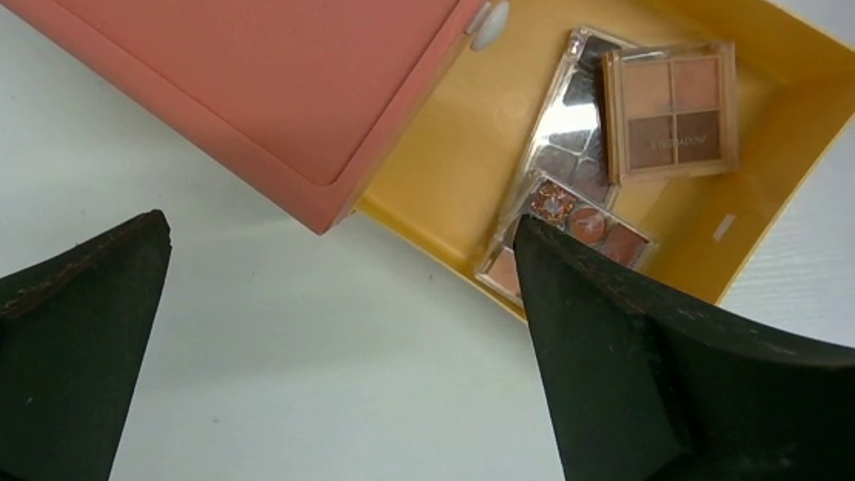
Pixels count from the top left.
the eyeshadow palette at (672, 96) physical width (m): 0.068
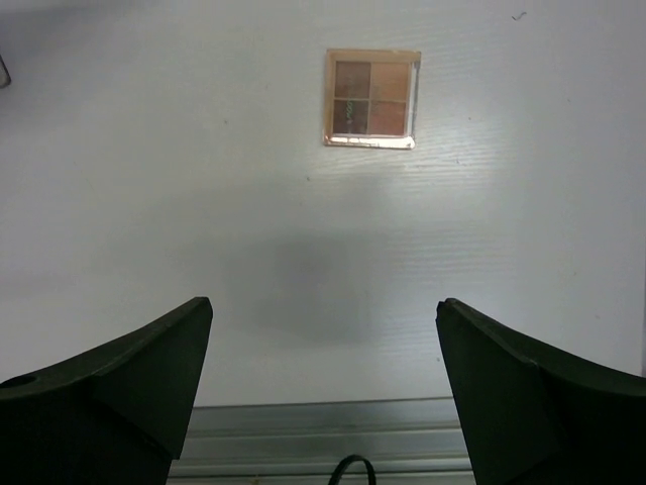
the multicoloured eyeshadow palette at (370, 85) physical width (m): 0.066
